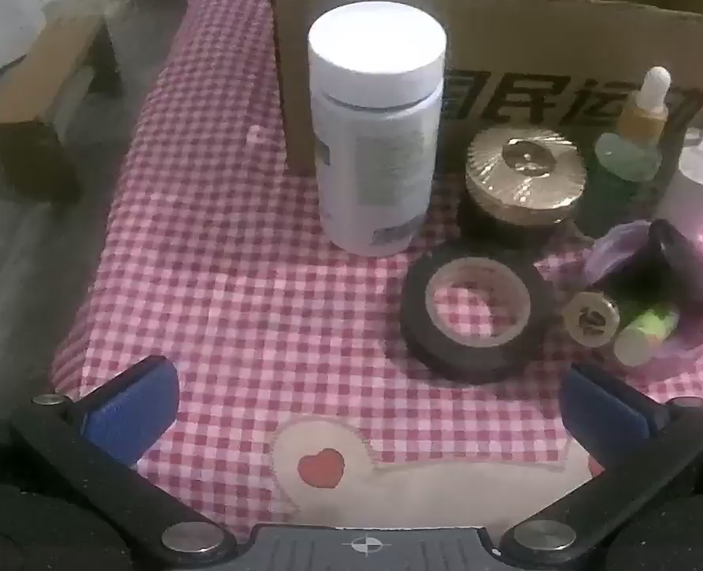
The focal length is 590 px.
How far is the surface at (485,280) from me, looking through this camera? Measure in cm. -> 25.5 cm
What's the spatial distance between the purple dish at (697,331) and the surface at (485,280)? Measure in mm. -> 96 mm
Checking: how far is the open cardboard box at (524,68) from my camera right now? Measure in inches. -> 9.2 in
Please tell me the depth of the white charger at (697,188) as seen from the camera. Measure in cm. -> 23.7 cm
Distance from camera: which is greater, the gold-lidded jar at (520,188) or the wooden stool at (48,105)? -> The wooden stool
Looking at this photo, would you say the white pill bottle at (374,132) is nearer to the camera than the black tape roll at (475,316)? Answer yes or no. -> Yes
